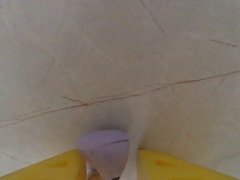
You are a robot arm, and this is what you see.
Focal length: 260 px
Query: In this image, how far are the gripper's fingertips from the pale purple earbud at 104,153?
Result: That's about 1.1 cm.
